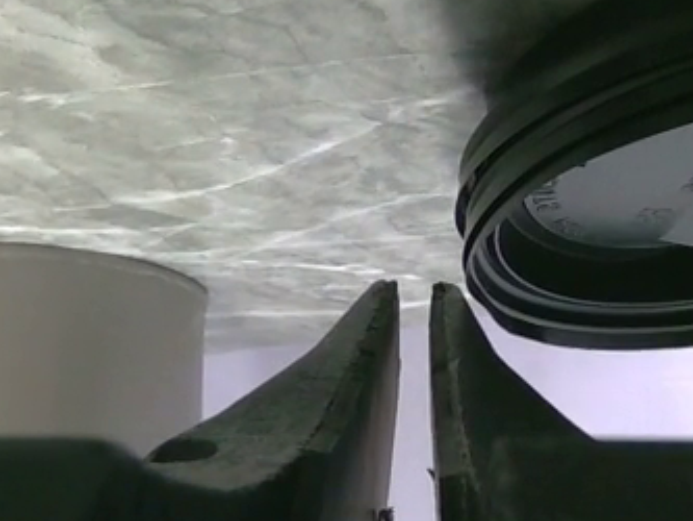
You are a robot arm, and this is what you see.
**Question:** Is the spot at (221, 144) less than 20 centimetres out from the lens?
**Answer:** yes

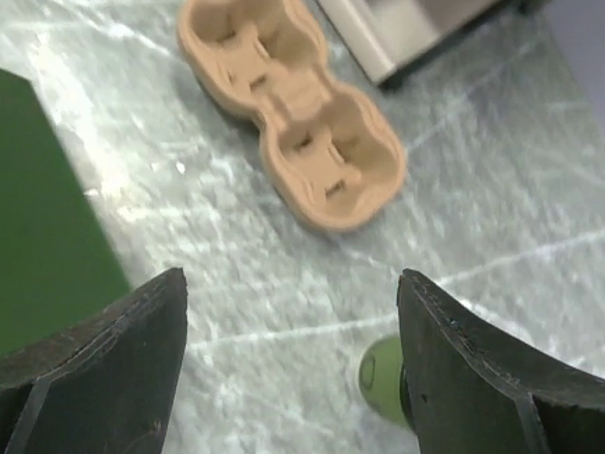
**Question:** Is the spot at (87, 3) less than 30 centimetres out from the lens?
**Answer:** no

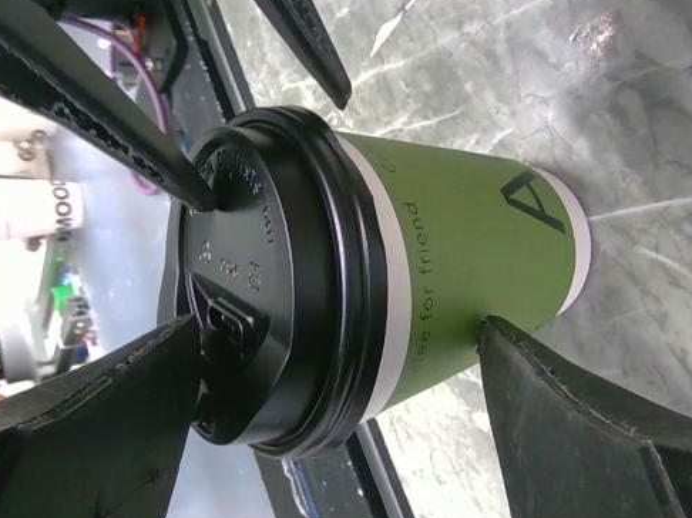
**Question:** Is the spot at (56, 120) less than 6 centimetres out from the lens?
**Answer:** no

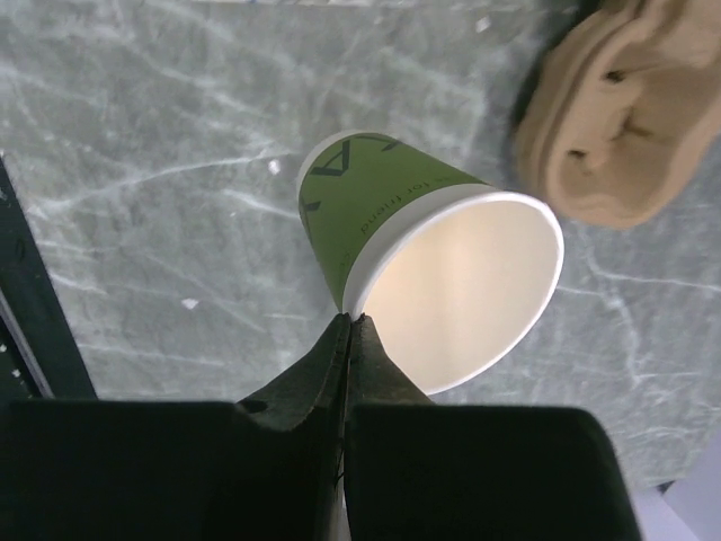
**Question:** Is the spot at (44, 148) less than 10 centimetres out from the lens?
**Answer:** no

